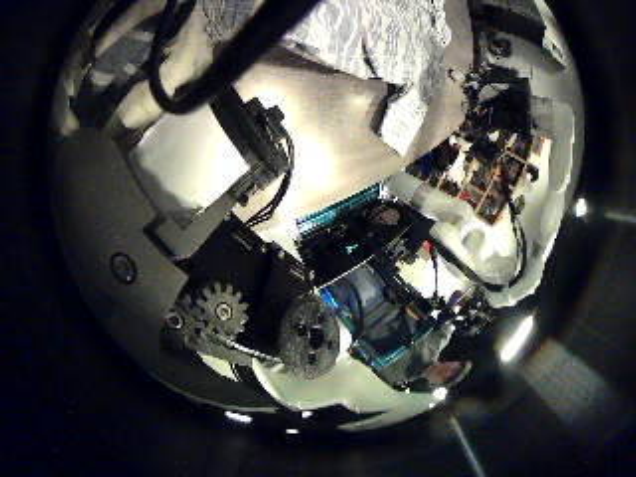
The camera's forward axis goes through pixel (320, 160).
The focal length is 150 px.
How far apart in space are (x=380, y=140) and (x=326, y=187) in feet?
0.48

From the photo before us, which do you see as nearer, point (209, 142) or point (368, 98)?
point (209, 142)

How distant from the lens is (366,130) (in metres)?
0.27

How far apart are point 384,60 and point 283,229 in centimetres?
41.6

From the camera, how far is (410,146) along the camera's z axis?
368 mm

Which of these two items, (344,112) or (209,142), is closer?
(209,142)

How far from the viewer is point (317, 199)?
0.28 m

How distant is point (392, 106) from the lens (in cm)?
25.0

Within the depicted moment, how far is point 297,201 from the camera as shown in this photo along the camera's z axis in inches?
10.11

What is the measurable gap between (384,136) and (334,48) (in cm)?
18.2

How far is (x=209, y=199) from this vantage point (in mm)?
178

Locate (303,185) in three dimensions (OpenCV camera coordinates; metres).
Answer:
(-0.029, 0.042, 0.249)

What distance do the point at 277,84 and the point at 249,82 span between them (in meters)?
0.03

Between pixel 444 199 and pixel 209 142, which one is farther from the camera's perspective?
pixel 444 199

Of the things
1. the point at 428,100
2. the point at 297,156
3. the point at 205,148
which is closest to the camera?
the point at 205,148

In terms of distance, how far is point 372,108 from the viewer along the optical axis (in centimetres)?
25.2

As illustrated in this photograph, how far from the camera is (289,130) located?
0.20 m

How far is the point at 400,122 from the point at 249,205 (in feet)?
1.05

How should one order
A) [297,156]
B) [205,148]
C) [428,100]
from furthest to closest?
[428,100] → [297,156] → [205,148]

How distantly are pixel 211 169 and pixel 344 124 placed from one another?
20.5cm

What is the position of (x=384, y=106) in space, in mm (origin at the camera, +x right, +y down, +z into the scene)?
(123, -104, 265)

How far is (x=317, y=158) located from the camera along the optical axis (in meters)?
0.24

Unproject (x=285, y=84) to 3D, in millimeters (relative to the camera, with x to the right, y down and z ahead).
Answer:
(-44, -95, 172)
